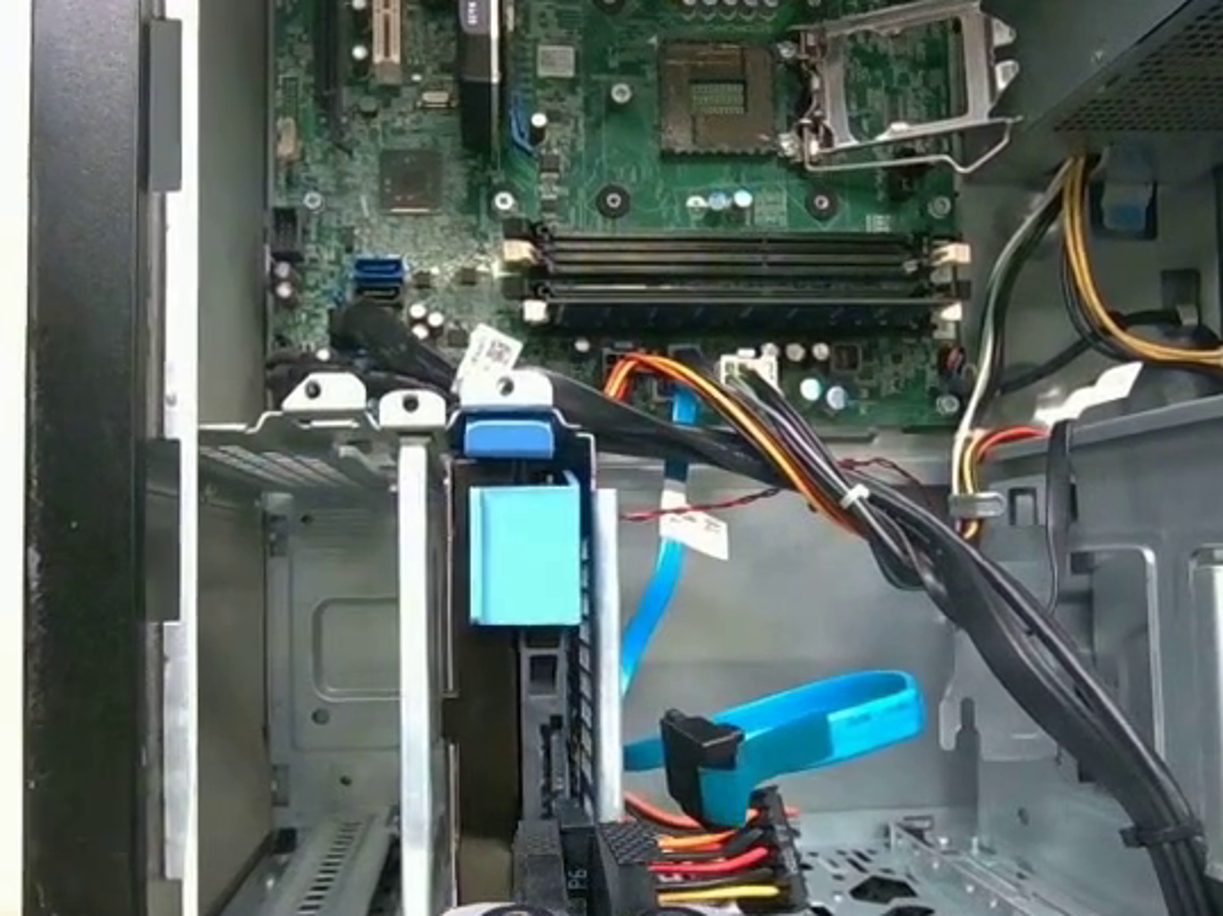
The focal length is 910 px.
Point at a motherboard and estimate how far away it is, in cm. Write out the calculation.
Position in the image: (539, 153)
Edges: (273, 197), (953, 197)
Apparent span = 953 - 273 = 680 px
Real span ≈ 24.1 cm
Distance from the camera = focal length × real span / apparent span = 910 × 24.1 / 680 = 32.3 cm
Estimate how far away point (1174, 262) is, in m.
0.337
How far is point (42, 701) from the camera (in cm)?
14.8
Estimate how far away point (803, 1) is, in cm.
32.3
